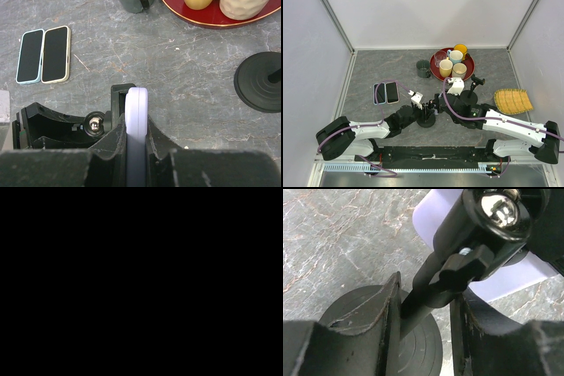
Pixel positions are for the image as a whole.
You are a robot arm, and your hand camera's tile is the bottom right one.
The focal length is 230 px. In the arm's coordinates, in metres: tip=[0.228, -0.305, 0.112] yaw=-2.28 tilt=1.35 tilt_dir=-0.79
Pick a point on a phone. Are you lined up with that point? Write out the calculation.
Phone: at (440, 210)
Where the gripper would land, going straight down: (427, 280)
Gap right in the picture ≈ -0.004 m
Gap up in the picture ≈ 0.029 m
Picture right, in the arm's axes = (cos(yaw), sin(yaw)) = (cos(-2.28), sin(-2.28)) = (-0.651, -0.759)
Picture up, in the arm's axes = (-sin(yaw), cos(yaw)) = (0.759, -0.651)
Move = gap right × picture right + gap up × picture up = -0.004 × (-0.651, -0.759) + 0.029 × (0.759, -0.651) = (0.025, -0.016) m
New position = tip + move = (0.228, -0.305) + (0.025, -0.016) = (0.253, -0.321) m
Distance to move = √(0.025² + (-0.016)²) = 0.030 m
Lined up (within 0.02 m)? 0.030 ≥ 0.02, so no
